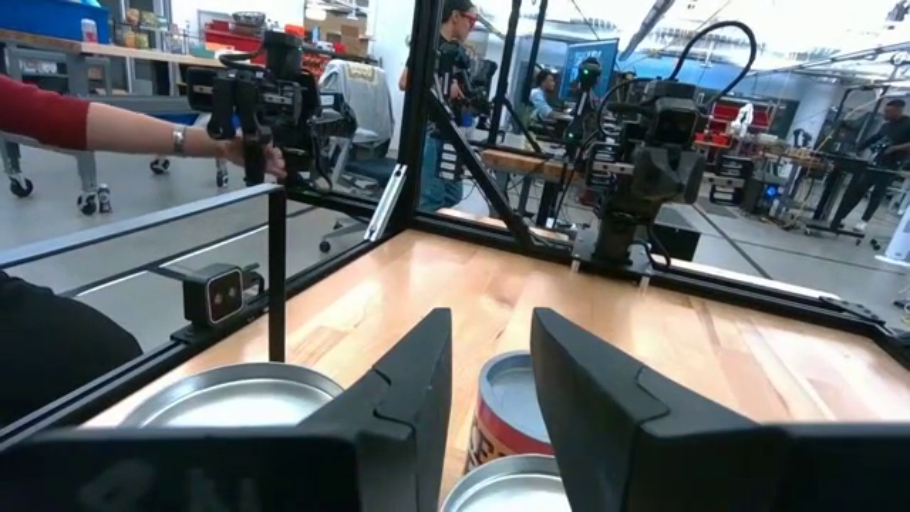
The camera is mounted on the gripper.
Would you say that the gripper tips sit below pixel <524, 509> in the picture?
no
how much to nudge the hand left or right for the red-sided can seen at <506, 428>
right: 8 mm
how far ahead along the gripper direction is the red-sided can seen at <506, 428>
41 mm
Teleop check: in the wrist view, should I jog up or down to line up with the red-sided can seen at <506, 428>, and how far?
down: 64 mm
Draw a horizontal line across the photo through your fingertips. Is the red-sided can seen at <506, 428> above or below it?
below
